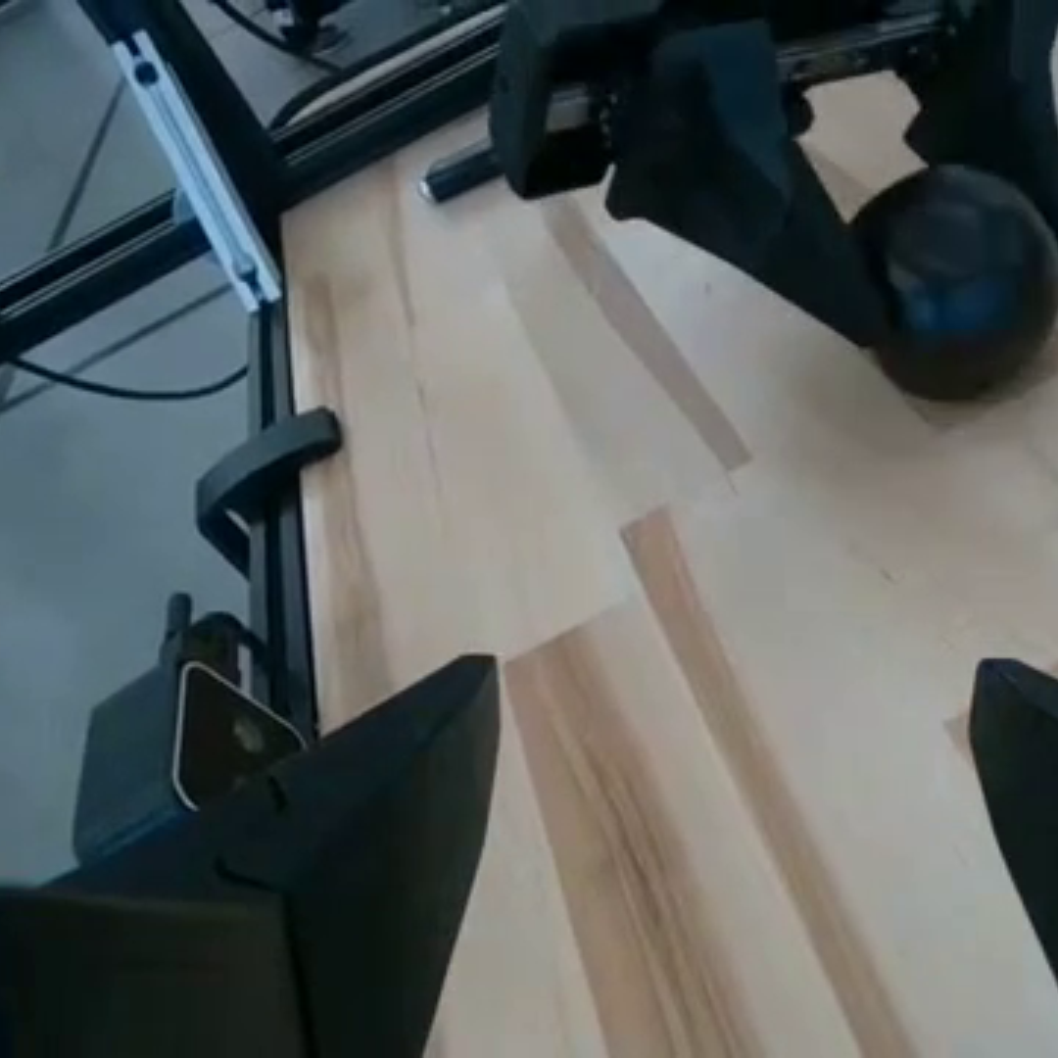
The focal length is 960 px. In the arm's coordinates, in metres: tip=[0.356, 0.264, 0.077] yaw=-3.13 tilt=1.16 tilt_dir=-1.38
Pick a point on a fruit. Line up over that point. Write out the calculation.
Fruit: pixel (971, 283)
Going straight down, the gripper lands at: (903, 965)
Gap right in the picture: about 0.049 m
Gap up in the picture: about 0.138 m
Picture right, in the arm's axes = (cos(yaw), sin(yaw)) = (cos(-3.13), sin(-3.13)) = (-1.000, -0.012)
Picture up, in the arm's axes = (-sin(yaw), cos(yaw)) = (0.012, -1.000)
Move = gap right * picture right + gap up * picture up = 0.049 * (-1.000, -0.012) + 0.138 * (0.012, -1.000) = (-0.047, -0.139) m
Goal = tip + move = (0.356, 0.264) + (-0.047, -0.139) = (0.309, 0.125) m
Distance to move = sqrt((-0.047)^2 + (-0.139)^2) = 0.147 m
Lined up before moving (within 0.02 m)? 0.147 >= 0.02, so no
